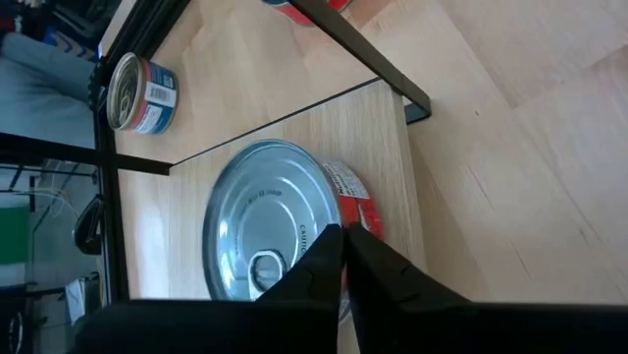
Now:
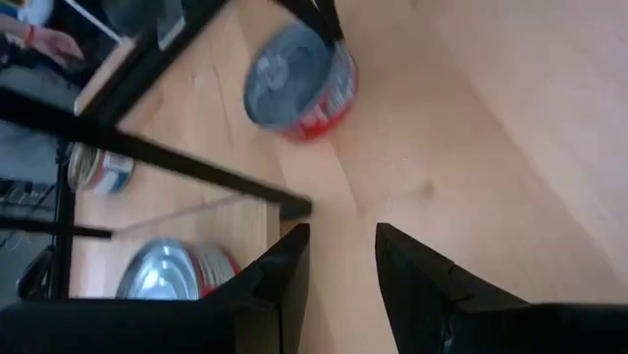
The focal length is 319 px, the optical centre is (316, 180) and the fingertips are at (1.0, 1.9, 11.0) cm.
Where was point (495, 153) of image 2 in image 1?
out of view
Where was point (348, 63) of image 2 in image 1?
out of view
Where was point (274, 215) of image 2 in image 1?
[402, 107]
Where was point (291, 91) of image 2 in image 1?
out of view
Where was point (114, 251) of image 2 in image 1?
[174, 187]
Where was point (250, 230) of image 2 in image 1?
[370, 130]
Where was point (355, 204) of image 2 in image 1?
[501, 93]
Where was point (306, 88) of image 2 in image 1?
out of view
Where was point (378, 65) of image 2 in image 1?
out of view
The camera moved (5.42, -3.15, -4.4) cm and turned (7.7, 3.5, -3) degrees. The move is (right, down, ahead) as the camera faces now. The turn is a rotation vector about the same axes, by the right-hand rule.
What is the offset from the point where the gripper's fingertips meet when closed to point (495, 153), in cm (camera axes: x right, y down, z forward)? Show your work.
In image 1: out of view, so can't triangulate
Depth ≈ 16.2 cm
Right of the camera = (x - centre x) × depth / focal length = (495 - 316) × 16.2 / 319 = 9.1 cm
Down from the camera = (y - centre y) × depth / focal length = (153 - 180) × 16.2 / 319 = -1.4 cm
Offset = (right, down, depth) - fingertips = (9.1, -1.4, 16.2) - (1.0, 1.9, 11.0) = (8.1, -3.3, 5.2) cm
Between the fingers? no
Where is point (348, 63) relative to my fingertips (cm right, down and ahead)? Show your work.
In image 1: out of view, so can't triangulate
Depth ≈ 21.3 cm
Right of the camera = (x - centre x) × depth / focal length = (348 - 316) × 21.3 / 319 = 2.1 cm
Down from the camera = (y - centre y) × depth / focal length = (63 - 180) × 21.3 / 319 = -7.8 cm
Offset = (right, down, depth) - fingertips = (2.1, -7.8, 21.3) - (1.0, 1.9, 11.0) = (1.1, -9.7, 10.3) cm
Between the fingers? no
